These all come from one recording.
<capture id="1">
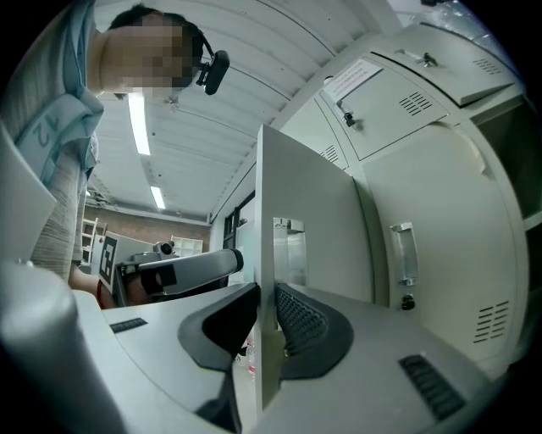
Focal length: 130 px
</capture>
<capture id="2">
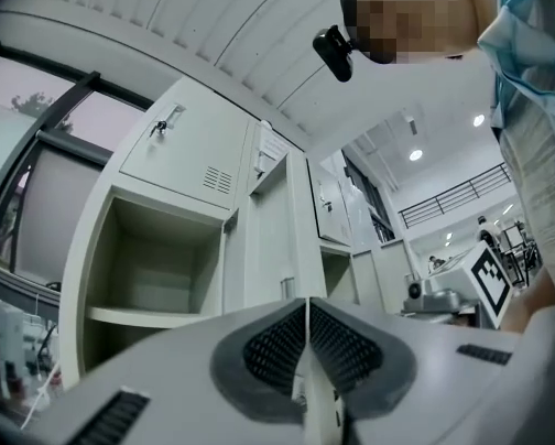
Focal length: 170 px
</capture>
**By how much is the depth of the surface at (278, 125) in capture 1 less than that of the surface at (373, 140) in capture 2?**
2.65 m

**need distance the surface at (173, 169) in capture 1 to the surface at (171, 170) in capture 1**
0.09 m

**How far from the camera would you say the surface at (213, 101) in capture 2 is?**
0.49 m

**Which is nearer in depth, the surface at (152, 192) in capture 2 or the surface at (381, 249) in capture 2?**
the surface at (152, 192) in capture 2

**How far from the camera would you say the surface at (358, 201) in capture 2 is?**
1.13 m

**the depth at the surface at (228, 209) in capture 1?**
3.51 m

